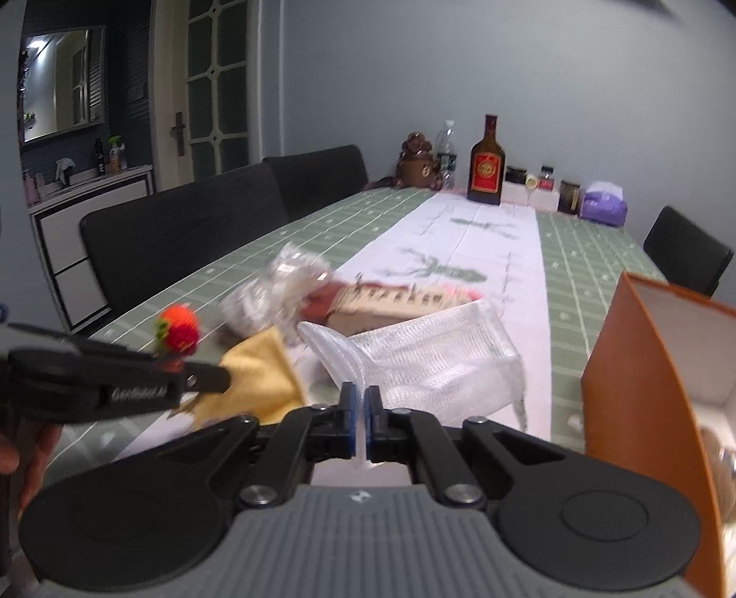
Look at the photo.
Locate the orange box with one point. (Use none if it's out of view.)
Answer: (647, 368)
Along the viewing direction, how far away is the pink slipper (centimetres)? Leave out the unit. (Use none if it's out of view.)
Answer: none
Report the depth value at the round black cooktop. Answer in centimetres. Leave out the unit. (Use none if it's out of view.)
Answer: none
